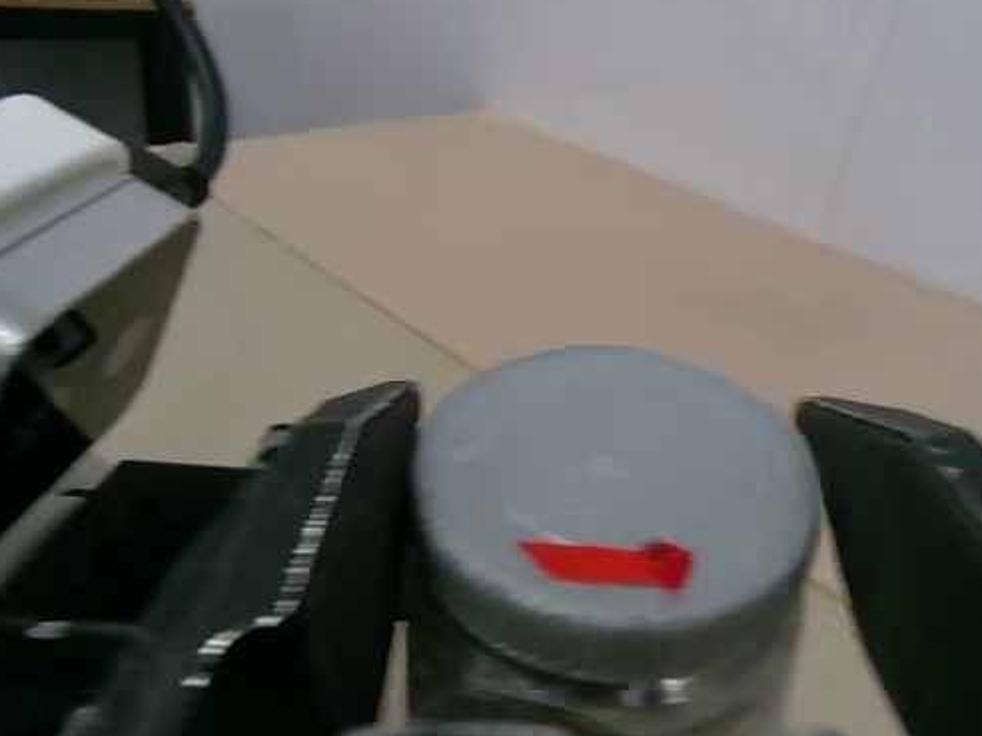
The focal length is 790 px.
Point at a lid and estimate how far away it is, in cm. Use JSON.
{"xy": [617, 499], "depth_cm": 8.3}
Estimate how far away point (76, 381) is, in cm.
9.7
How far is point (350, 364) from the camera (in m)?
0.392
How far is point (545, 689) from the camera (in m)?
0.072
